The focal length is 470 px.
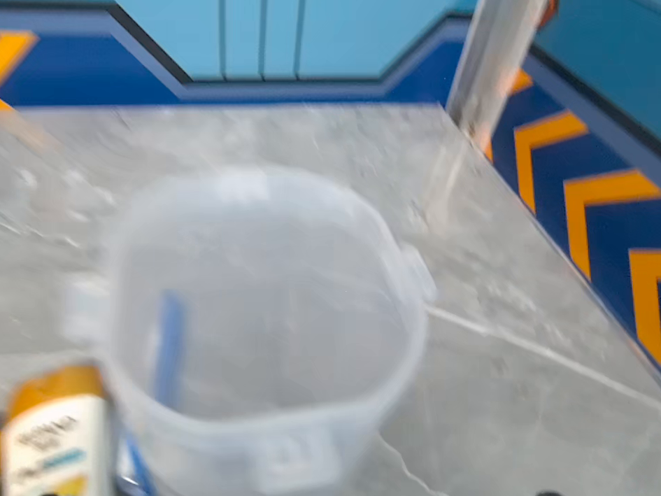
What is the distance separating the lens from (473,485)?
23.3 cm

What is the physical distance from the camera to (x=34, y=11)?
1.218 ft

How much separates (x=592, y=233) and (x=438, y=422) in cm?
24.4

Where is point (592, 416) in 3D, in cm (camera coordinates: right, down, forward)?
(14.3, 8.7, 27.1)

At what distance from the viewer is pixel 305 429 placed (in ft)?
0.307

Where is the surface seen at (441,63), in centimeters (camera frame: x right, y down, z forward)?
(11.6, -18.4, 51.3)

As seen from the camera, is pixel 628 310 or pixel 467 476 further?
pixel 628 310

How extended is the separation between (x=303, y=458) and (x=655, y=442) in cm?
25.4

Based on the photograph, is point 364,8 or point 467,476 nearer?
point 467,476

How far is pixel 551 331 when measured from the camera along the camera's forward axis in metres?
0.311

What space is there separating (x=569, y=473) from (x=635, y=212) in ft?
0.691

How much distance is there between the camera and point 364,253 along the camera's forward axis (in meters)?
0.129

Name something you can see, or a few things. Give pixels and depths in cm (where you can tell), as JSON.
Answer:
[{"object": "bottle", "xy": [57, 443], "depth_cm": 19.0}, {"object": "toothbrush", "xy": [168, 343]}]

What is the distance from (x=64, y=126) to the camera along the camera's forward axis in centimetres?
39.3

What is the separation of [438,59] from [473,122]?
0.073m

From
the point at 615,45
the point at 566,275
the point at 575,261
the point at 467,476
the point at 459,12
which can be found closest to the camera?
the point at 467,476

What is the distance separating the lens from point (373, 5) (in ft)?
1.484

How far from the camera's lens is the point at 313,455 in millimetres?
95
